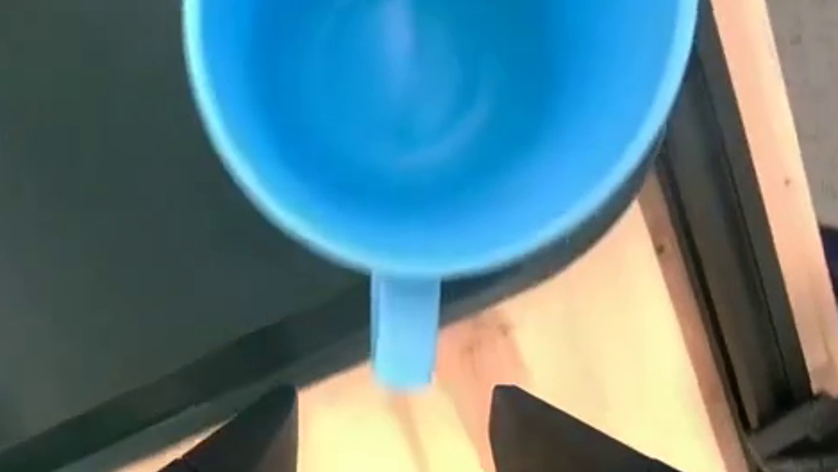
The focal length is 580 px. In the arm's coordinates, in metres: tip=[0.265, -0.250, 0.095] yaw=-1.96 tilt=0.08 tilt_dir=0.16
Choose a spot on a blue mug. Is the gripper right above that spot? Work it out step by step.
Blue mug: pixel (435, 113)
Spot straight below the gripper: (382, 281)
Offset right in the picture ≈ 0.014 m
Offset up in the picture ≈ 0.055 m
Picture right, in the arm's axes = (cos(yaw), sin(yaw)) = (cos(-1.96), sin(-1.96)) = (-0.379, -0.925)
Picture up, in the arm's axes = (-sin(yaw), cos(yaw)) = (0.925, -0.379)
Move = offset right * picture right + offset up * picture up = 0.014 * (-0.379, -0.925) + 0.055 * (0.925, -0.379) = (0.046, -0.034) m
Target = tip + move = (0.265, -0.250) + (0.046, -0.034) = (0.311, -0.284) m
Distance to move = sqrt(0.046^2 + (-0.034)^2) = 0.057 m
Lined up (within 0.02 m)? 0.057 >= 0.02, so no
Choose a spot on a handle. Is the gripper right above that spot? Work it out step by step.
Handle: pixel (402, 295)
Spot straight below the gripper: (382, 281)
Offset right in the picture ≈ 0.001 m
Offset up in the picture ≈ 0.019 m, ignoring height (the point only appears below the landing spot because of the viewpoint)
Picture right, in the arm's axes = (cos(yaw), sin(yaw)) = (cos(-1.96), sin(-1.96)) = (-0.379, -0.925)
Picture up, in the arm's axes = (-sin(yaw), cos(yaw)) = (0.925, -0.379)
Move = offset right * picture right + offset up * picture up = 0.001 * (-0.379, -0.925) + 0.019 * (0.925, -0.379) = (0.017, -0.008) m
Target = tip + move = (0.265, -0.250) + (0.017, -0.008) = (0.282, -0.258) m
Distance to move = sqrt(0.017^2 + (-0.008)^2) = 0.019 m
Lined up (within 0.02 m)? 0.019 < 0.02, so yes
